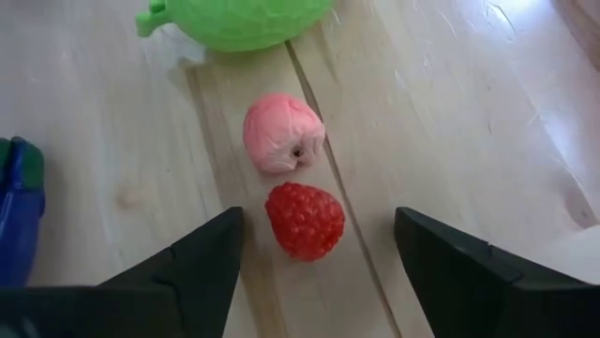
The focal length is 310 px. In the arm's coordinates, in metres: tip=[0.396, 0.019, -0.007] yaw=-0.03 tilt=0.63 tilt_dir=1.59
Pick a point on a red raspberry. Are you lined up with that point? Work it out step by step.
Red raspberry: pixel (305, 219)
Spot straight below the gripper: (328, 220)
Error right in the image ≈ -0.008 m
Error up in the image ≈ -0.001 m
Image right, in the arm's axes = (cos(yaw), sin(yaw)) = (cos(-0.03), sin(-0.03)) = (1.000, -0.030)
Image up, in the arm's axes = (-sin(yaw), cos(yaw)) = (0.030, 1.000)
Move = error right × image right + error up × image up = -0.008 × (1.000, -0.030) + (-0.001) × (0.030, 1.000) = (-0.008, -0.001) m
New position = tip + move = (0.396, 0.019) + (-0.008, -0.001) = (0.388, 0.018) m
Length of the move = √((-0.008)² + (-0.001)²) = 0.008 m
Lined up (within 0.02 m)? 0.008 < 0.02, so yes
